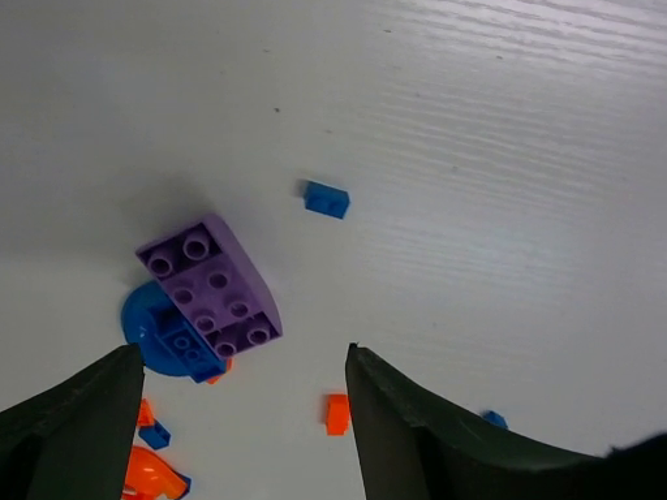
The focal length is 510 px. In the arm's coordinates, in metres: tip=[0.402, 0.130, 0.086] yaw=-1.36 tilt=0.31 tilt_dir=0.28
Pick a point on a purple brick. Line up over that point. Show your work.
Purple brick: pixel (201, 264)
Spot straight below the gripper: (252, 240)
Offset right in the picture ≈ -0.019 m
Offset up in the picture ≈ 0.000 m
Picture right, in the arm's axes = (cos(yaw), sin(yaw)) = (cos(-1.36), sin(-1.36)) = (0.209, -0.978)
Picture up, in the arm's axes = (-sin(yaw), cos(yaw)) = (0.978, 0.209)
Move = offset right × picture right + offset up × picture up = -0.019 × (0.209, -0.978) + 0.000 × (0.978, 0.209) = (-0.004, 0.019) m
Target = tip + move = (0.402, 0.130) + (-0.004, 0.019) = (0.398, 0.149) m
Distance to move = √((-0.004)² + 0.019²) = 0.019 m
Lined up before moving (within 0.02 m)? 0.019 < 0.02, so yes
